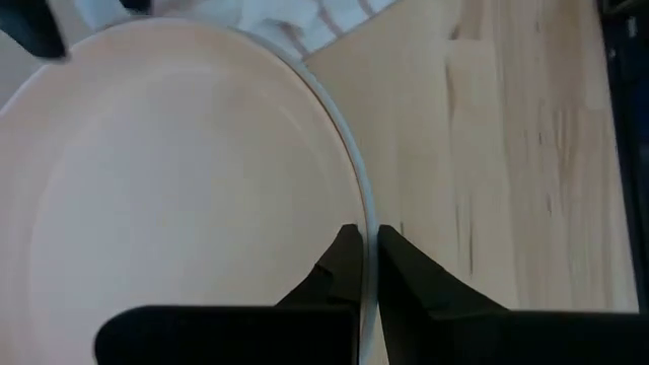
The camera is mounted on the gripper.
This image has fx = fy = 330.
Question: closest to cam between point (1, 259) and point (472, 178)?
Answer: point (1, 259)

Question: Would you say point (343, 212) is behind point (438, 94), depth-wise, from the camera's view? (Y/N)
Answer: N

Question: how far away is point (60, 287) from the camera in this shot
Give it in cm. A rough figure will do. Digits only.
Answer: 15

